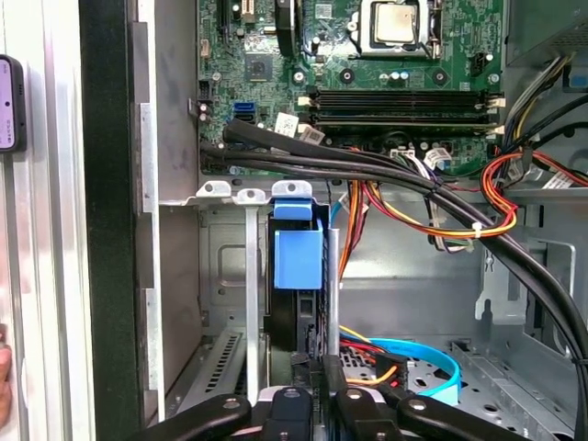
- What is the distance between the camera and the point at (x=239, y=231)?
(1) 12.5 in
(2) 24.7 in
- 1
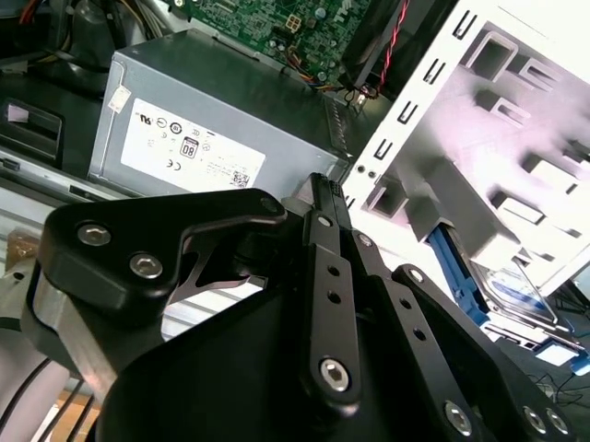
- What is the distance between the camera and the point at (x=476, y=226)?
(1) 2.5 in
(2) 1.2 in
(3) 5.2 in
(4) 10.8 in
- 4
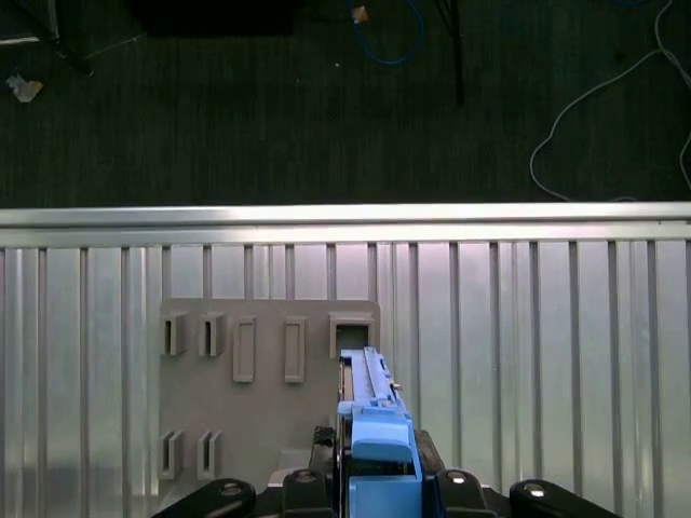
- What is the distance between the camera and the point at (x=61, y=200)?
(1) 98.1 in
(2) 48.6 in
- 2
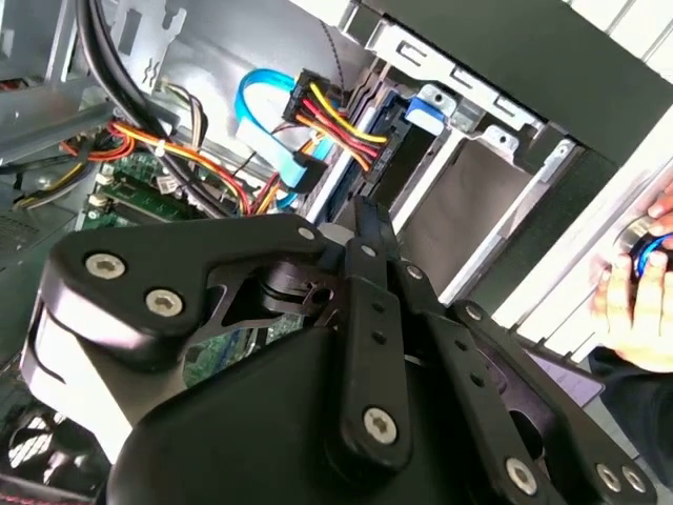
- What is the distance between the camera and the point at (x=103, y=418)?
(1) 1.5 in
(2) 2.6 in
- 2
